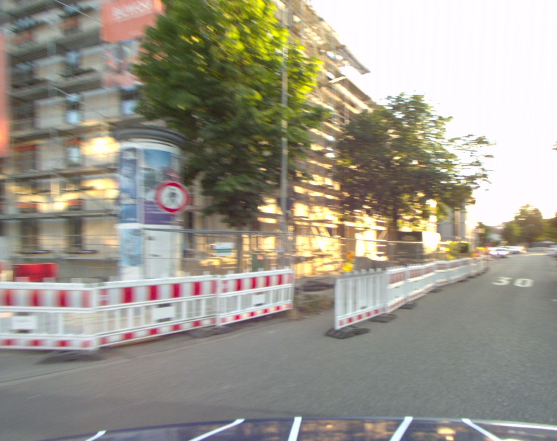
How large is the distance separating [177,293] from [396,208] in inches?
667

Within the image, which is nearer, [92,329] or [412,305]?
[92,329]

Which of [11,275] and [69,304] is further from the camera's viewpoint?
[11,275]

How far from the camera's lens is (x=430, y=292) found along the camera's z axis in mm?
11691

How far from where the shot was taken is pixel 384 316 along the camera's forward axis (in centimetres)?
728

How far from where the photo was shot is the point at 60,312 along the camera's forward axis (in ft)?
15.6

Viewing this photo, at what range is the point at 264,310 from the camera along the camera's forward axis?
23.0 feet

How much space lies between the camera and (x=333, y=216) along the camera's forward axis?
23.1 metres

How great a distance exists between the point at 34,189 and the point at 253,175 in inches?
597

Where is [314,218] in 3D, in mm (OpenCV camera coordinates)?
(1088, -17, 9368)

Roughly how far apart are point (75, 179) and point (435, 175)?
688 inches

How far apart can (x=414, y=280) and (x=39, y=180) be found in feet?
60.1

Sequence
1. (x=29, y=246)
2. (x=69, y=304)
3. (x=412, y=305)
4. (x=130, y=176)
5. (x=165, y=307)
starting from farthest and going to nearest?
1. (x=29, y=246)
2. (x=412, y=305)
3. (x=130, y=176)
4. (x=165, y=307)
5. (x=69, y=304)

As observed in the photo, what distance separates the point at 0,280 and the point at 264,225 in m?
10.8

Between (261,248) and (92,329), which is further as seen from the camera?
(261,248)

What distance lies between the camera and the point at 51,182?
17933 millimetres

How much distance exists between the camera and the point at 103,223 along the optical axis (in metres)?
16.5

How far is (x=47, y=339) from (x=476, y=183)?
17962mm

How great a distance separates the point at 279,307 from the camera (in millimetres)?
8162

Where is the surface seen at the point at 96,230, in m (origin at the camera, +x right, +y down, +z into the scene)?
(-8.83, 0.56, 16.66)

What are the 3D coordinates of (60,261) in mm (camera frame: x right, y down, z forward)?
(-10969, 2167, 17243)

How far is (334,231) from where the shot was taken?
62.5 feet

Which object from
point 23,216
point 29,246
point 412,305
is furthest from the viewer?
point 29,246
